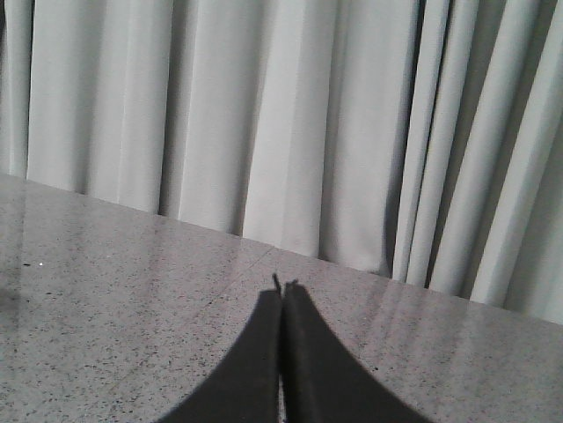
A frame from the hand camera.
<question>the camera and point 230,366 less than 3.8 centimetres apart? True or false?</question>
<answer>False.</answer>
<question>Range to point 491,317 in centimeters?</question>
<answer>Point 491,317 sits about 57.7 centimetres away.</answer>
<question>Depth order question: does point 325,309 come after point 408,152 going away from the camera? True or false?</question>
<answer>False.</answer>
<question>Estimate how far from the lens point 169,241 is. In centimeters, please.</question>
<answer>It's about 62.5 centimetres away.</answer>
